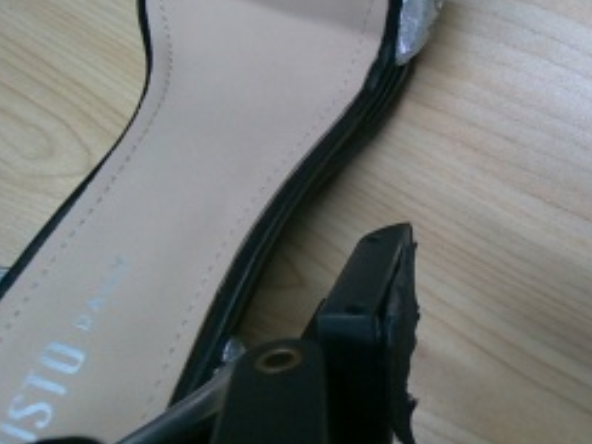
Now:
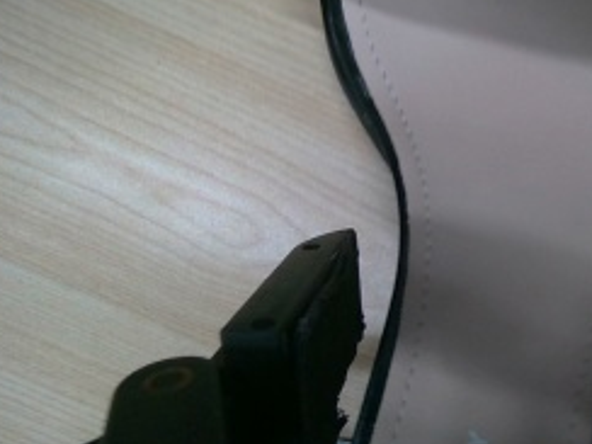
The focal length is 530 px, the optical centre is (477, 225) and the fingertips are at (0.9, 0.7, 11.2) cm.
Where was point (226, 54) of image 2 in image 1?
[67, 8]
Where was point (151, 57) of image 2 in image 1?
[5, 3]
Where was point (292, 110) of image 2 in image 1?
[106, 54]
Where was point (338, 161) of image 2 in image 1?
[131, 95]
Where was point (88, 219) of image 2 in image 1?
out of view
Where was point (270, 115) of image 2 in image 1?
[88, 56]
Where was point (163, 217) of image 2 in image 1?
out of view
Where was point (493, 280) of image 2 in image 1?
[192, 151]
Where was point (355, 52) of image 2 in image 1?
[147, 0]
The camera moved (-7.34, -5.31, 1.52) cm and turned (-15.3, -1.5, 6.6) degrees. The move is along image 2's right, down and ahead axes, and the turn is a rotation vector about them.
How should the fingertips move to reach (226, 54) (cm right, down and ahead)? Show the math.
In image 1: (67, 8)
Lens distortion: small
Without the rotation = (67, 8) rotated by (15.3, 1.5, -6.6) degrees = (-3, -116)
Shift in x = -3 - 226 = -229 px
Pixels from centre = -3 - 477 = -480 px
Depth = (focal length * move right - pixels from centre * move ahead) / shift = (530 * (-7.34) - (-480) * 1.52) / (-229) = (-3890.2 - (-729.6)) / (-229) = -3160.6 / (-229) = 13.8 cm
Right of the camera = (x - centre x) * depth / focal length = (226 - 477) * 13.8 / 530 = -6.5 cm
Down from the camera = (y - centre y) * depth / focal length = (54 - 225) * 13.8 / 530 = -4.5 cm
Offset = (right, down, depth) - fingertips = (-6.5, -4.5, 13.8) - (0.9, 0.7, 11.2) = (-7.4, -5.2, 2.6) cm
Between the fingers? no
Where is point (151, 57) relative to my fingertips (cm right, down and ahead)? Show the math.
In image 1: (5, 3)
Lens distortion: small
Without the rotation = (5, 3) rotated by (15.3, 1.5, -6.6) degrees = (-72, -113)
Shift in x = -72 - 151 = -223 px
Pixels from centre = -72 - 477 = -549 px
Depth = (focal length * move right - pixels from centre * move ahead) / shift = (530 * (-7.34) - (-549) * 1.52) / (-223) = (-3890.2 - (-834.48)) / (-223) = -3055.72 / (-223) = 13.7 cm
Right of the camera = (x - centre x) * depth / focal length = (151 - 477) * 13.7 / 530 = -8.4 cm
Down from the camera = (y - centre y) * depth / focal length = (57 - 225) * 13.7 / 530 = -4.3 cm
Offset = (right, down, depth) - fingertips = (-8.4, -4.3, 13.7) - (0.9, 0.7, 11.2) = (-9.3, -5.0, 2.5) cm
Between the fingers? no
